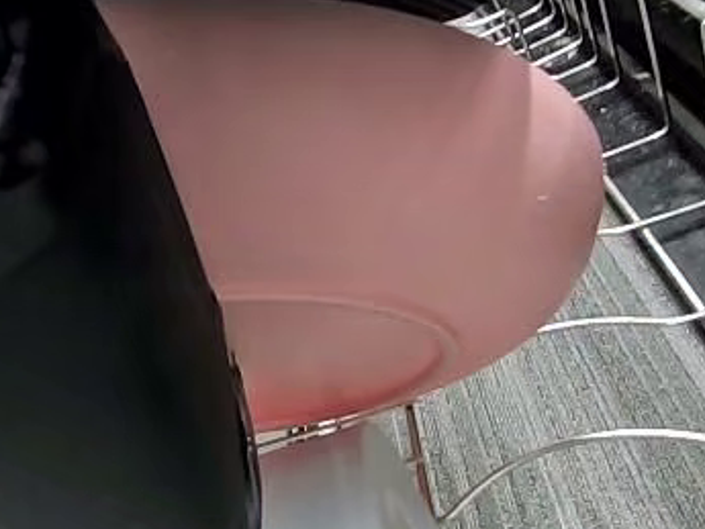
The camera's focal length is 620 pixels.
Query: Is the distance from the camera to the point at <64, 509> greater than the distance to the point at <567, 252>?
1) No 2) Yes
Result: 1
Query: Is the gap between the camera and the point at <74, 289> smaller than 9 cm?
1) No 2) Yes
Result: 2
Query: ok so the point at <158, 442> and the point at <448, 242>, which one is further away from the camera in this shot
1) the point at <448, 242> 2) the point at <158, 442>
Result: 1
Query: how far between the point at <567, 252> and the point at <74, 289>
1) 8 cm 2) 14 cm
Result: 1
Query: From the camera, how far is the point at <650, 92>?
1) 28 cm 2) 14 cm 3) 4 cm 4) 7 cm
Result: 1
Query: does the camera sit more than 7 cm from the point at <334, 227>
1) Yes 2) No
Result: 1
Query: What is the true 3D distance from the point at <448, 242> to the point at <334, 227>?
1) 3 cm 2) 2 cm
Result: 2
